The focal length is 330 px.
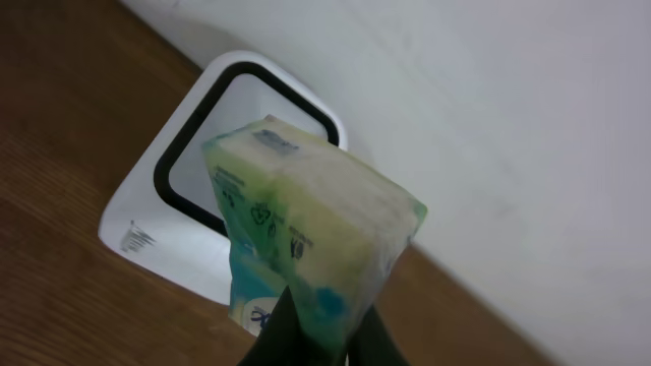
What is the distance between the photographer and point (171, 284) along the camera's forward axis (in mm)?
206

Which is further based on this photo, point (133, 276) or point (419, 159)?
point (419, 159)

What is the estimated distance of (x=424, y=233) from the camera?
32.2cm

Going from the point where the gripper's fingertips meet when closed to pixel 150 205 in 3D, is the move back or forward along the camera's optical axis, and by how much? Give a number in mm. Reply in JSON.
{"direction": "forward", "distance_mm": 66}

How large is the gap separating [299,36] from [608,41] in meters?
0.16

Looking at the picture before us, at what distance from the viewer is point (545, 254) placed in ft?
0.90

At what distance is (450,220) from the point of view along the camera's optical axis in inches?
11.46

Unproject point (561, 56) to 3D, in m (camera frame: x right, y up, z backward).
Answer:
(0.120, 0.063, -0.163)

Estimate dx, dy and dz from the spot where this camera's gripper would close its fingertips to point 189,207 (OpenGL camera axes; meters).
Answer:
(-0.065, 0.022, -0.066)

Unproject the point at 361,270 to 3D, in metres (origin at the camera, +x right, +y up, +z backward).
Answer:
(0.008, -0.017, -0.064)

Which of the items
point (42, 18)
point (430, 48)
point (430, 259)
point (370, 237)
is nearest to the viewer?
point (370, 237)

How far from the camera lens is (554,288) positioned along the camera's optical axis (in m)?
0.30

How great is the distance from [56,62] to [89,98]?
29 millimetres

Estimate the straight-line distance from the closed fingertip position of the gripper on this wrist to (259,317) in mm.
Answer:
22

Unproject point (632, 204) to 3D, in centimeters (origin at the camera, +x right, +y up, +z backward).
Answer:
(19.6, -1.4, -20.7)

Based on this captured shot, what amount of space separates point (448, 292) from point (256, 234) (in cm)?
29.8

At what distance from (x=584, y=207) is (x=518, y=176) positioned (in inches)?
1.92

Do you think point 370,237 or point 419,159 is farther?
point 419,159

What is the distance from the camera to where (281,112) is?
187 millimetres

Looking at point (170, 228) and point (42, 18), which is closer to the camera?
point (170, 228)

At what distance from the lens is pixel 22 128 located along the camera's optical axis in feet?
0.63

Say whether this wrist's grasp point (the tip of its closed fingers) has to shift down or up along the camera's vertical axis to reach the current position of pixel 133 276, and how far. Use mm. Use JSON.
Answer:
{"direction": "down", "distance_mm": 22}

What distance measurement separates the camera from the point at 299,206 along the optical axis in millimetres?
71

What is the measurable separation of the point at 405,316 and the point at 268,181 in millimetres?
260

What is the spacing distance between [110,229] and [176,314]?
7.0cm

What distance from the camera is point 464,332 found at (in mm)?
321

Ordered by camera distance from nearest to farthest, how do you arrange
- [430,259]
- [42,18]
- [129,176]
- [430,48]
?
1. [129,176]
2. [430,48]
3. [42,18]
4. [430,259]
